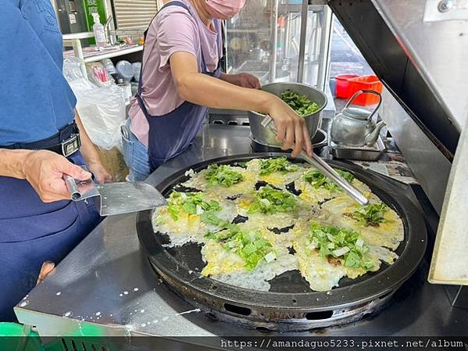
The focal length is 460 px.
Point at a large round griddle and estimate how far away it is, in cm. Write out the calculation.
Position in the image: (287, 284)
Edges: (158, 270), (418, 263)
Apparent span = √((418 - 158)² + (270 - 263)²) = 260 px
Actual span ≈ 49.4 cm
Distance = focal length × actual span / apparent span = 460 × 49.4 / 260 = 87.4 cm
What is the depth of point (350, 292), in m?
0.861
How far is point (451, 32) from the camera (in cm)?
76.3
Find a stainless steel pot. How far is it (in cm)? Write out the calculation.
Position in the image: (277, 91)
Edges: (251, 132), (323, 93)
Apparent span = √((323 - 251)² + (132 - 93)²) = 82 px
Actual span ≈ 25.3 cm
Distance = focal length × actual span / apparent span = 460 × 25.3 / 82 = 141.9 cm
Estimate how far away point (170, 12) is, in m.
1.262
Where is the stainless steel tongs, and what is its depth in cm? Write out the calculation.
Position in the image: (323, 168)
Edges: (262, 119), (367, 203)
Apparent span = √((367 - 262)² + (203 - 119)²) = 134 px
Actual span ≈ 31.7 cm
Distance = focal length × actual span / apparent span = 460 × 31.7 / 134 = 108.8 cm
